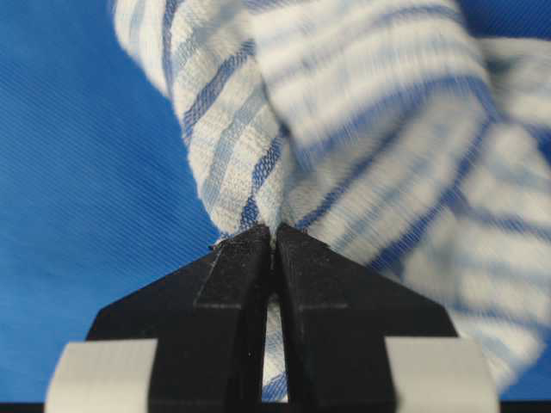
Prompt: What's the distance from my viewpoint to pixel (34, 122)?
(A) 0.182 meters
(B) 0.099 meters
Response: A

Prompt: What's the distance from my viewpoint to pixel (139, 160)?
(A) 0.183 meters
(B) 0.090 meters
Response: A

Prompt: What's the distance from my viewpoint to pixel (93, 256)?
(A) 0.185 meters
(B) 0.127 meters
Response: A

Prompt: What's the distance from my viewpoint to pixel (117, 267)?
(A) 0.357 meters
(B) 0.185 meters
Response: B

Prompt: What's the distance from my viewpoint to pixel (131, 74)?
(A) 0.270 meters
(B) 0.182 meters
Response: B

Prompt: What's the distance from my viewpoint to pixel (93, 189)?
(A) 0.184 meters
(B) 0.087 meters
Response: A

